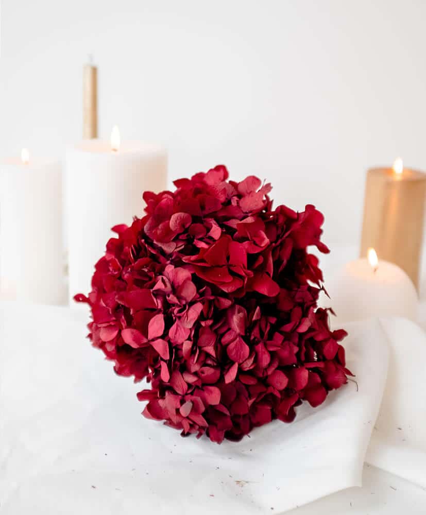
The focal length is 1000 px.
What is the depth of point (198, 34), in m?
1.299
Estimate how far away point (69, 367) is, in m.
0.814
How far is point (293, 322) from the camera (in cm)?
71.0
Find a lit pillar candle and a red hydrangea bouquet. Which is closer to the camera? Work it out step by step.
Lit pillar candle: pixel (105, 196), depth ~ 91.5 cm
Red hydrangea bouquet: pixel (217, 308), depth ~ 69.7 cm
Comparison: 69.7 < 91.5
Answer: red hydrangea bouquet
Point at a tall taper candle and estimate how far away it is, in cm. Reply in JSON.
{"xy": [90, 101], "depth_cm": 115.0}
